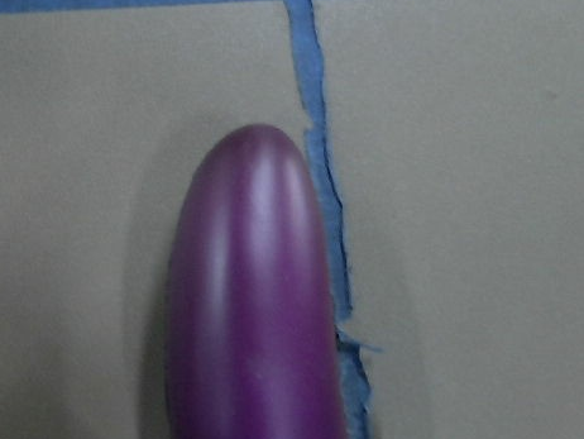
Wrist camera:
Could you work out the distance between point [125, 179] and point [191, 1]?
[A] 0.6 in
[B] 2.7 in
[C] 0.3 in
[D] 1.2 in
[B]

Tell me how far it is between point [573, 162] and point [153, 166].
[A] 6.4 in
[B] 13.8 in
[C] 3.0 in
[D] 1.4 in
[A]

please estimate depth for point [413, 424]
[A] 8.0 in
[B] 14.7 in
[A]

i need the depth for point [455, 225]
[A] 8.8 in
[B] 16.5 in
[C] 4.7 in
[A]

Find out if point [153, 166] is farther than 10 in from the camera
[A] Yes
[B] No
[B]

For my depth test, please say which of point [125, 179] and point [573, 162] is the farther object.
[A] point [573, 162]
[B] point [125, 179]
[A]

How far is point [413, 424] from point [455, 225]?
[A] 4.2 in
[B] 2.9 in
[B]

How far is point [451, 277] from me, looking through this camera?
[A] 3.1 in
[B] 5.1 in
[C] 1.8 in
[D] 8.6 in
[D]

